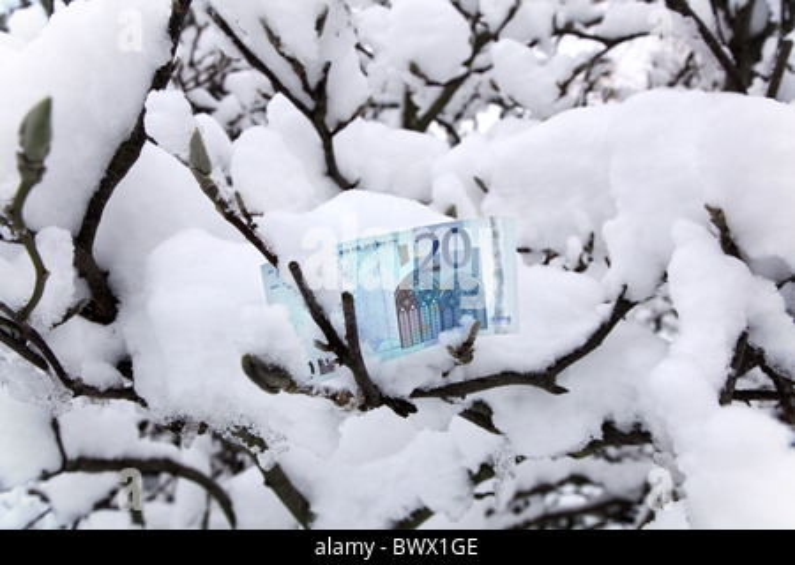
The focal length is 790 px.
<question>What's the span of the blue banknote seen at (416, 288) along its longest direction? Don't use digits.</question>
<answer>Thirteen centimetres</answer>
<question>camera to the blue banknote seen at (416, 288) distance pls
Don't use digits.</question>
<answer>Forty-two centimetres</answer>
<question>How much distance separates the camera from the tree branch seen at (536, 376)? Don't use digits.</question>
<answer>Forty-seven centimetres</answer>
